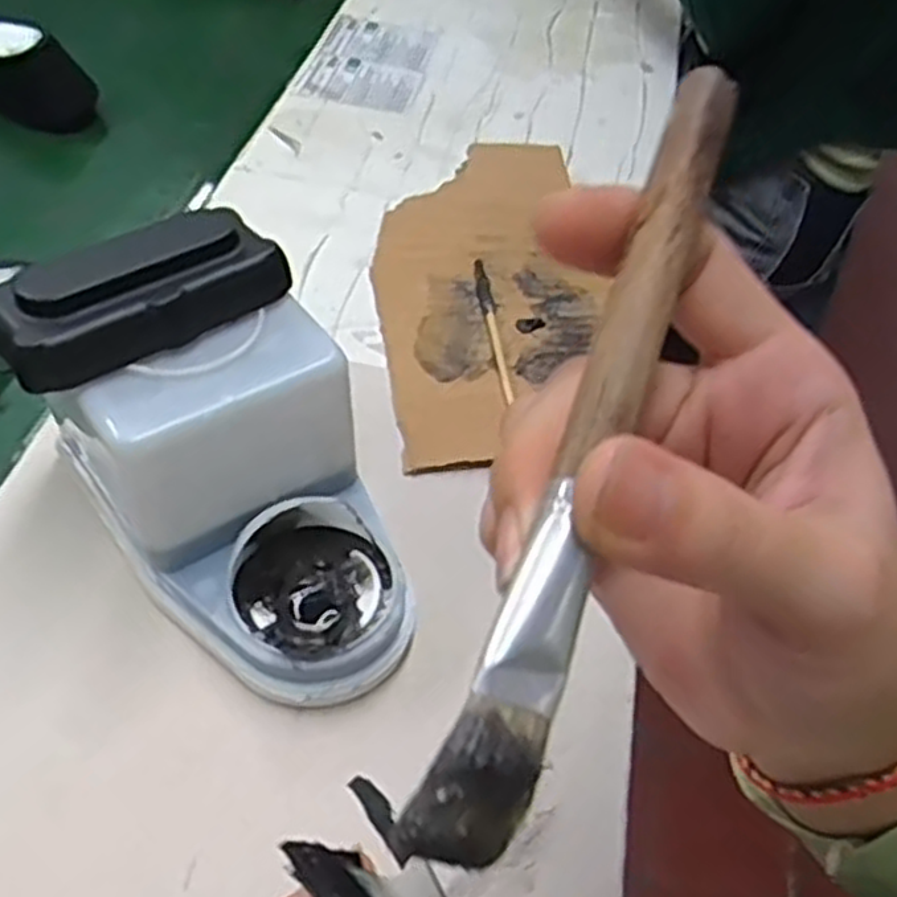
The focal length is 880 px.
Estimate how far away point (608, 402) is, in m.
0.143
